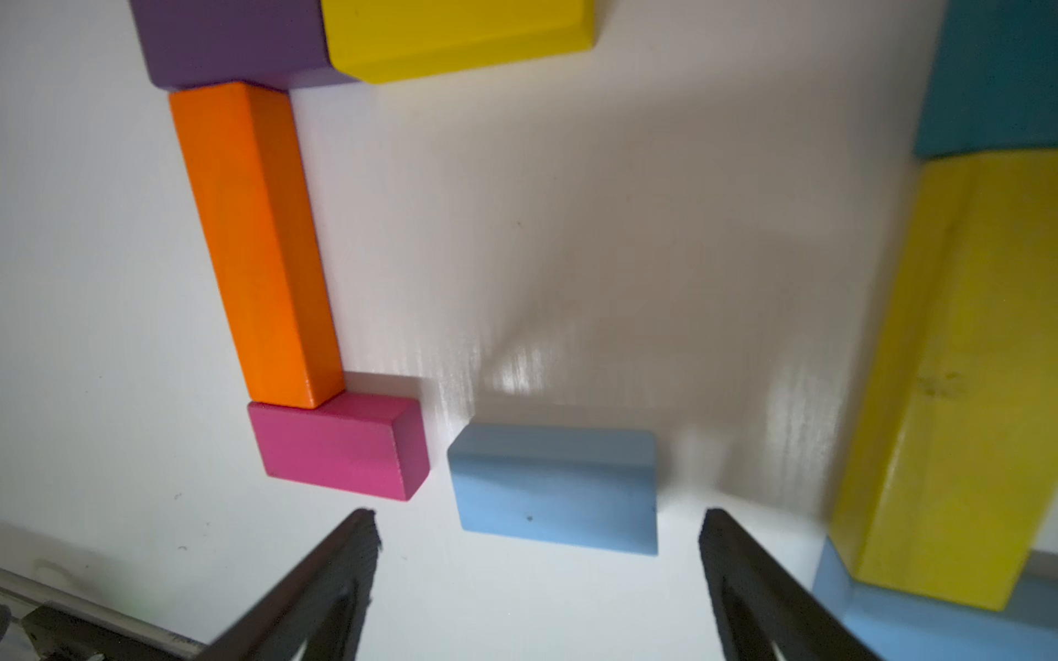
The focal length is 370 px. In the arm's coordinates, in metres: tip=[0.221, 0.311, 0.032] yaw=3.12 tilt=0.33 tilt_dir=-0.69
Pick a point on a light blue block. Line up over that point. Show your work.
Light blue block: pixel (555, 493)
Where the gripper would land: (545, 506)
Offset right in the picture ≈ 0.003 m
Offset up in the picture ≈ 0.005 m
Picture right, in the arm's axes = (cos(yaw), sin(yaw)) = (cos(3.12), sin(3.12)) = (-1.000, 0.022)
Picture up, in the arm's axes = (-sin(yaw), cos(yaw)) = (-0.022, -1.000)
Move = offset right * picture right + offset up * picture up = 0.003 * (-1.000, 0.022) + 0.005 * (-0.022, -1.000) = (-0.003, -0.005) m
Goal = tip + move = (0.221, 0.311) + (-0.003, -0.005) = (0.218, 0.306) m
Length of the move = sqrt((-0.003)^2 + (-0.005)^2) = 0.006 m
Lined up before moving (within 0.02 m)? 0.006 < 0.02, so yes
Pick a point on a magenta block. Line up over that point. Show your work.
Magenta block: pixel (338, 446)
Where the gripper would land: (545, 506)
Offset right in the picture ≈ -0.072 m
Offset up in the picture ≈ 0.004 m
Picture right, in the arm's axes = (cos(yaw), sin(yaw)) = (cos(3.12), sin(3.12)) = (-1.000, 0.022)
Picture up, in the arm's axes = (-sin(yaw), cos(yaw)) = (-0.022, -1.000)
Move = offset right * picture right + offset up * picture up = -0.072 * (-1.000, 0.022) + 0.004 * (-0.022, -1.000) = (0.072, -0.006) m
Goal = tip + move = (0.221, 0.311) + (0.072, -0.006) = (0.293, 0.305) m
Length of the move = sqrt(0.072^2 + (-0.006)^2) = 0.072 m
Lined up before moving (within 0.02 m)? 0.072 >= 0.02, so no
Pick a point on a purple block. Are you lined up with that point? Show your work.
Purple block: pixel (230, 41)
Where the gripper would land: (545, 506)
Offset right in the picture ≈ -0.086 m
Offset up in the picture ≈ 0.115 m
Picture right, in the arm's axes = (cos(yaw), sin(yaw)) = (cos(3.12), sin(3.12)) = (-1.000, 0.022)
Picture up, in the arm's axes = (-sin(yaw), cos(yaw)) = (-0.022, -1.000)
Move = offset right * picture right + offset up * picture up = -0.086 * (-1.000, 0.022) + 0.115 * (-0.022, -1.000) = (0.083, -0.117) m
Goal = tip + move = (0.221, 0.311) + (0.083, -0.117) = (0.304, 0.194) m
Length of the move = sqrt(0.083^2 + (-0.117)^2) = 0.143 m
Lined up (within 0.02 m)? 0.143 >= 0.02, so no
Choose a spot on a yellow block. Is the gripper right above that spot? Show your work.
Yellow block: pixel (457, 34)
Where the gripper would land: (545, 506)
Offset right in the picture ≈ -0.020 m
Offset up in the picture ≈ 0.110 m
Picture right, in the arm's axes = (cos(yaw), sin(yaw)) = (cos(3.12), sin(3.12)) = (-1.000, 0.022)
Picture up, in the arm's axes = (-sin(yaw), cos(yaw)) = (-0.022, -1.000)
Move = offset right * picture right + offset up * picture up = -0.020 * (-1.000, 0.022) + 0.110 * (-0.022, -1.000) = (0.018, -0.110) m
Goal = tip + move = (0.221, 0.311) + (0.018, -0.110) = (0.239, 0.201) m
Length of the move = sqrt(0.018^2 + (-0.110)^2) = 0.111 m
Lined up (within 0.02 m)? 0.111 >= 0.02, so no
